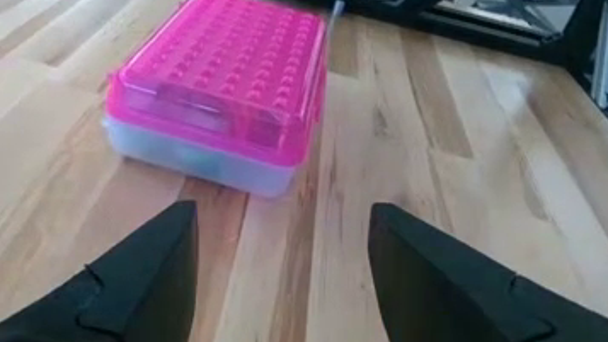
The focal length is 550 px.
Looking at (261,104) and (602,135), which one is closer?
(261,104)

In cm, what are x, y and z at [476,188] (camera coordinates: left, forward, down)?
(-13.4, 45.3, 1.3)

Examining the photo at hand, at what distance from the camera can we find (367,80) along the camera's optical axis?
0.571 meters

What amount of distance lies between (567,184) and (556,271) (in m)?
0.134

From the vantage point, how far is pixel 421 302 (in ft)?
0.285

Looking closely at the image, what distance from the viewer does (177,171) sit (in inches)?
14.18

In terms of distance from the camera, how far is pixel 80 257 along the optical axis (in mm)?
286

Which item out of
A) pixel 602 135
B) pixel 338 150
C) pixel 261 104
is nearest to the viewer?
pixel 261 104

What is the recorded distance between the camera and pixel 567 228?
0.439 metres

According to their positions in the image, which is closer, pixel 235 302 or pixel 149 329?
pixel 149 329

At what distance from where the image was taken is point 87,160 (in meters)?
0.350

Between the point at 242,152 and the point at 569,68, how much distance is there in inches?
23.66

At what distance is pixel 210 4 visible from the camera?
43.9cm

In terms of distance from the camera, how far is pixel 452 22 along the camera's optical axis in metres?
0.767

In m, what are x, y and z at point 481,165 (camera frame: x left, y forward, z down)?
(-0.147, 0.483, -0.005)

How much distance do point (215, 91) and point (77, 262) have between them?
0.126 m

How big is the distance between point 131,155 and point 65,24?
226 mm

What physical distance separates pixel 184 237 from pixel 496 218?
1.219 feet

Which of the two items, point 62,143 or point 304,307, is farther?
point 62,143

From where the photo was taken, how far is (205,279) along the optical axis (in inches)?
11.79

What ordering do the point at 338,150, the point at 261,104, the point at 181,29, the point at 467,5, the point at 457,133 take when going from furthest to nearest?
the point at 467,5 > the point at 457,133 > the point at 338,150 > the point at 181,29 > the point at 261,104

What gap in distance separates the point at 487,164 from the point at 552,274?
0.127 m

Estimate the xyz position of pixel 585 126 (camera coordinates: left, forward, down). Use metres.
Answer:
(-0.295, 0.616, -0.048)
